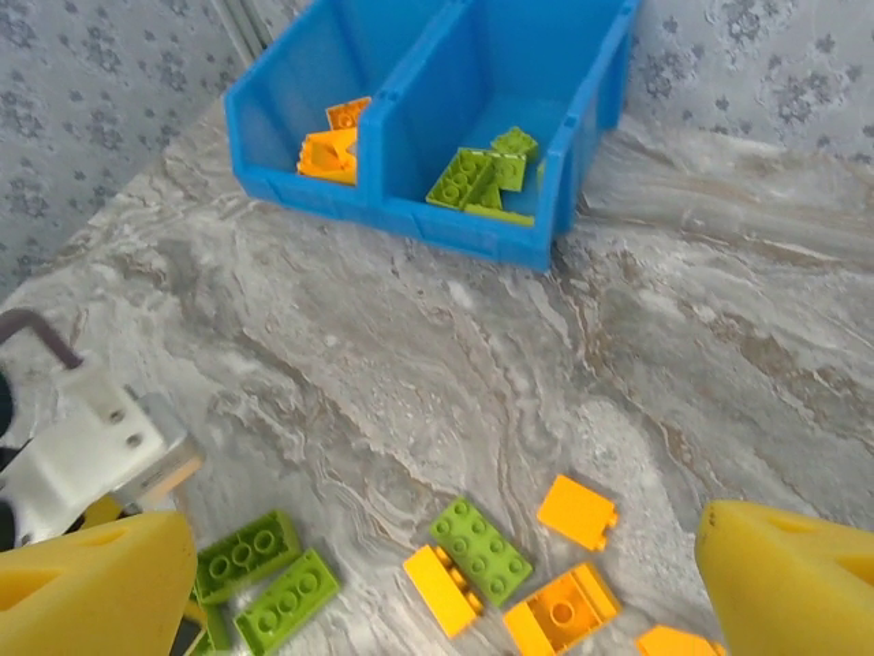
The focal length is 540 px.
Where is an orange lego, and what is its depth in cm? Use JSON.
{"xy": [578, 513], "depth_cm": 32.5}
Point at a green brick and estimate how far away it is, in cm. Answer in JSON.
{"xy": [486, 559], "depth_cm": 32.6}
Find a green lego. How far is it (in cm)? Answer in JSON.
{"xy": [265, 545], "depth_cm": 35.1}
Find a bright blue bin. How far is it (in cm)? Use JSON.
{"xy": [456, 71], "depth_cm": 48.2}
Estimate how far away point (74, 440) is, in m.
0.241
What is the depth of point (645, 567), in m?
0.317
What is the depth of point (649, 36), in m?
0.465
